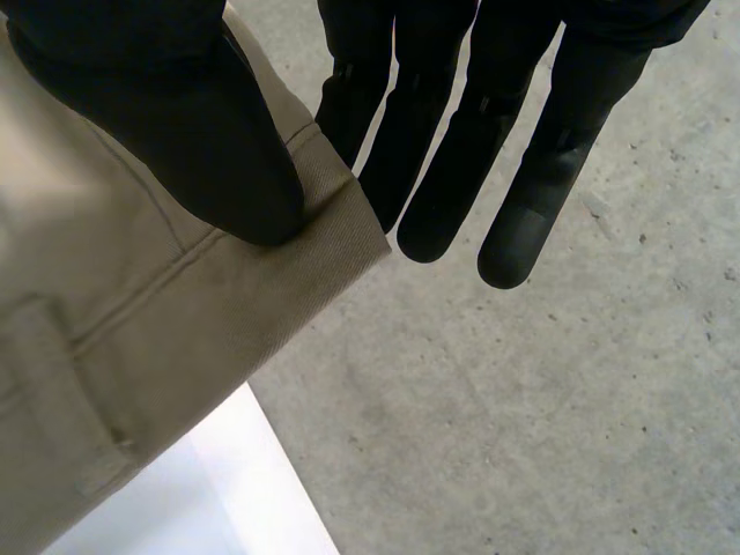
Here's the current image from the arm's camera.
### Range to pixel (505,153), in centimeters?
I'd say 63.4 cm.

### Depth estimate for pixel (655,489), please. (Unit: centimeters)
57.9 cm from the camera.

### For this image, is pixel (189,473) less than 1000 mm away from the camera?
Yep

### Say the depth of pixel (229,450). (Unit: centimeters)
Maybe 59.2 cm.

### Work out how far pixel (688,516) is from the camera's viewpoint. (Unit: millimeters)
It's about 569 mm away.

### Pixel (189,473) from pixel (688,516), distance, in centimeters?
They're about 61.4 cm apart.

